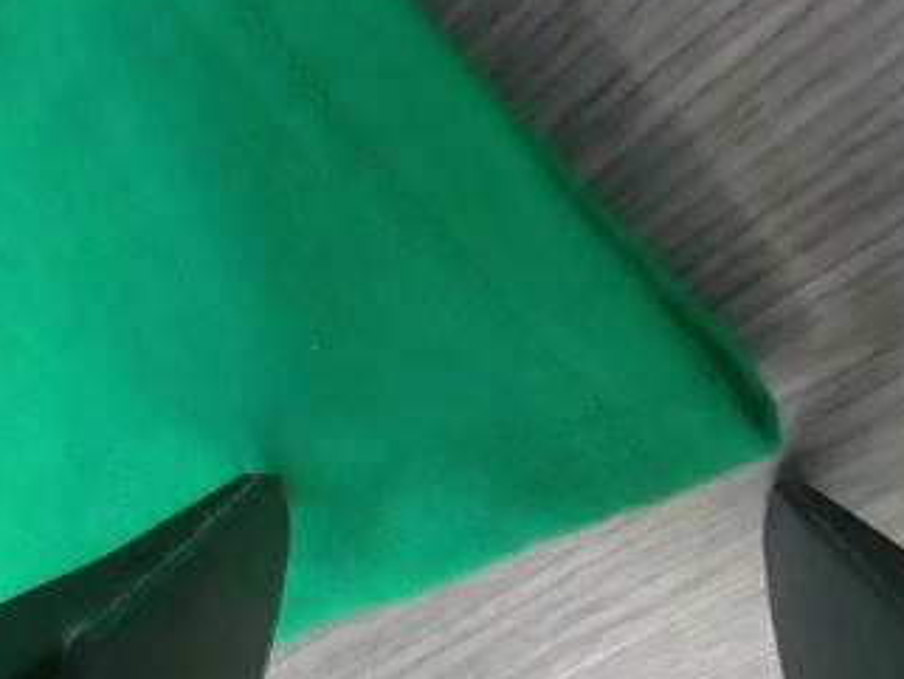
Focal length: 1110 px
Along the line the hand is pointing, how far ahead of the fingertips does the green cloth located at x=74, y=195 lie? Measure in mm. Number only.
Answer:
27
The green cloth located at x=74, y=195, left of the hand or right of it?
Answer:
left
